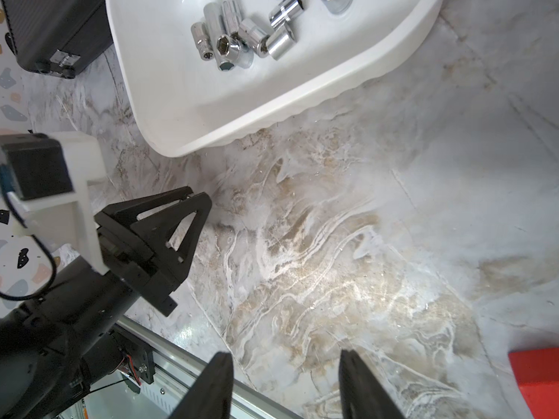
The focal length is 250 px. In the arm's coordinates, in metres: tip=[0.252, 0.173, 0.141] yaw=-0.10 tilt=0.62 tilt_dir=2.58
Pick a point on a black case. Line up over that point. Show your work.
Black case: pixel (60, 36)
Spot straight below the gripper: (374, 261)
Error right in the image ≈ -0.348 m
Error up in the image ≈ 0.204 m
Image right, in the arm's axes = (cos(yaw), sin(yaw)) = (cos(-0.10), sin(-0.10)) = (0.995, -0.100)
Image up, in the arm's axes = (-sin(yaw), cos(yaw)) = (0.100, 0.995)
Move = error right × image right + error up × image up = -0.348 × (0.995, -0.100) + 0.204 × (0.100, 0.995) = (-0.326, 0.238) m
Goal = tip + move = (0.252, 0.173) + (-0.326, 0.238) = (-0.074, 0.411) m
Length of the move = √((-0.326)² + 0.238²) = 0.404 m
Lined up already (within 0.02 m)? 0.404 ≥ 0.02, so no
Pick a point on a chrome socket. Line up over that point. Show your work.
Chrome socket: pixel (199, 31)
Spot straight below the gripper: (374, 261)
Error right in the image ≈ -0.166 m
Error up in the image ≈ 0.183 m
Image right, in the arm's axes = (cos(yaw), sin(yaw)) = (cos(-0.10), sin(-0.10)) = (0.995, -0.100)
Image up, in the arm's axes = (-sin(yaw), cos(yaw)) = (0.100, 0.995)
Move = error right × image right + error up × image up = -0.166 × (0.995, -0.100) + 0.183 × (0.100, 0.995) = (-0.147, 0.199) m
Goal = tip + move = (0.252, 0.173) + (-0.147, 0.199) = (0.105, 0.372) m
Length of the move = √((-0.147)² + 0.199²) = 0.247 m
Lined up already (within 0.02 m)? 0.247 ≥ 0.02, so no
